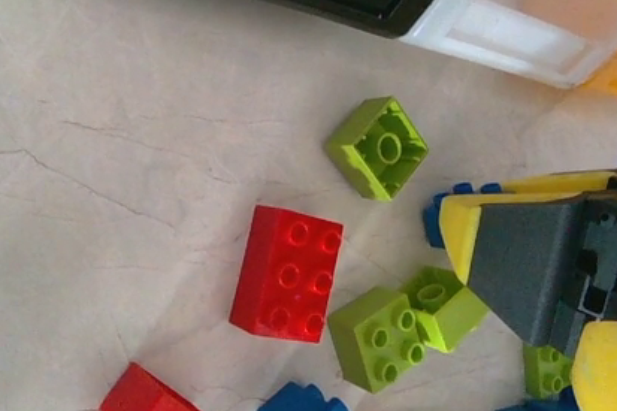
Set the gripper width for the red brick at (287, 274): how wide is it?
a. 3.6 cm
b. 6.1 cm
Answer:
a
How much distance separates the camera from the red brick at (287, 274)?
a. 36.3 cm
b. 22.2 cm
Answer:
b
